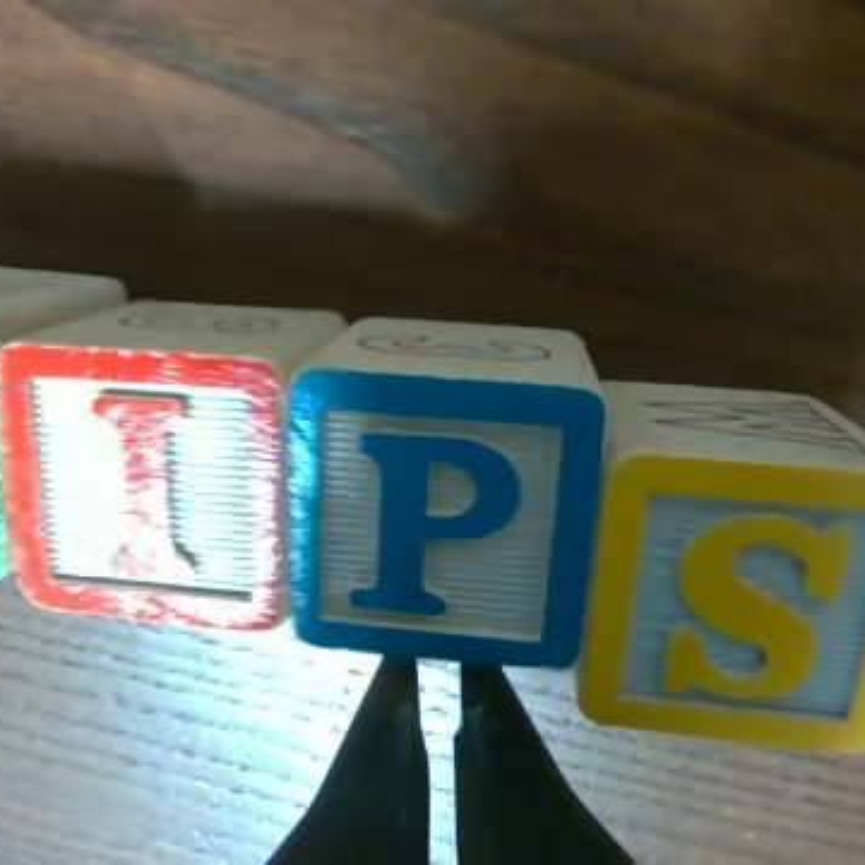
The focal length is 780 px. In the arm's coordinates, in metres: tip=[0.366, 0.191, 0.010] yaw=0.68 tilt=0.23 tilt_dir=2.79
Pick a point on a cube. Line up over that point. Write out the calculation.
Cube: pixel (770, 515)
Spot straight below the gripper: (433, 638)
Offset right in the image ≈ 0.034 m
Offset up in the image ≈ 0.032 m
Image right, in the arm's axes = (cos(yaw), sin(yaw)) = (cos(0.68), sin(0.68)) = (0.778, 0.629)
Image up, in the arm's axes = (-sin(yaw), cos(yaw)) = (-0.629, 0.778)
Move = offset right × image right + offset up × image up = 0.034 × (0.778, 0.629) + 0.032 × (-0.629, 0.778) = (0.006, 0.046) m
Target = tip + move = (0.366, 0.191) + (0.006, 0.046) = (0.372, 0.237) m
Length of the move = √(0.006² + 0.046²) = 0.046 m
Already lined up (within 0.02 m)? 0.046 ≥ 0.02, so no
